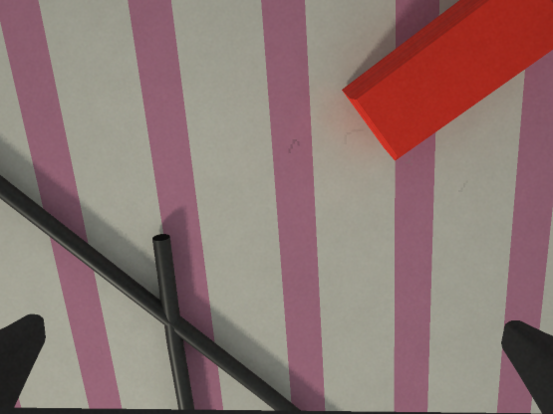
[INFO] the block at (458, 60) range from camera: 16 cm
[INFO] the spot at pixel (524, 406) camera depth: 22 cm
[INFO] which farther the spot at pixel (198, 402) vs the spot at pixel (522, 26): The spot at pixel (198, 402)
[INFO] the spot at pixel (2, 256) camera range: 19 cm
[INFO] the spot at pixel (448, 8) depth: 17 cm
